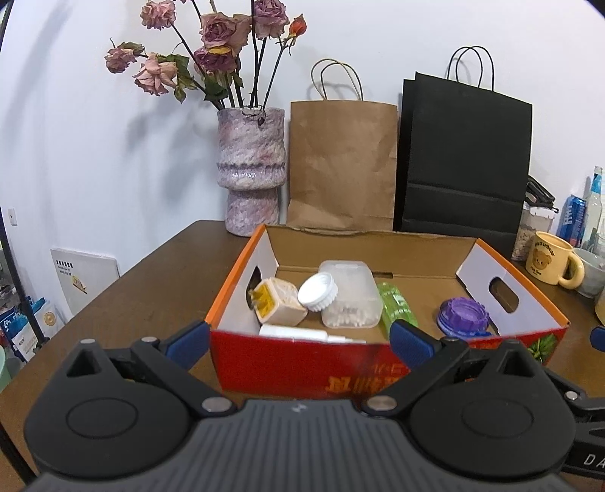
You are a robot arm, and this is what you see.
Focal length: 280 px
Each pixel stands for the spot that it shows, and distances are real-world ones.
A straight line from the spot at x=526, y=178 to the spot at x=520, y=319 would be thirty-two centimetres long.
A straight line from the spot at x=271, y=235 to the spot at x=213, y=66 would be twenty-eight centimetres long.
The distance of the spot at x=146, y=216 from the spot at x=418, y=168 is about sixty-seven centimetres.
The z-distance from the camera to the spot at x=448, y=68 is forty-four centimetres.
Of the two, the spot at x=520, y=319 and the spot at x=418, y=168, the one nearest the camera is the spot at x=520, y=319.
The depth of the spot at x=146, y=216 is sixty-nine centimetres.
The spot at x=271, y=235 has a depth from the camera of thirty-nine centimetres.
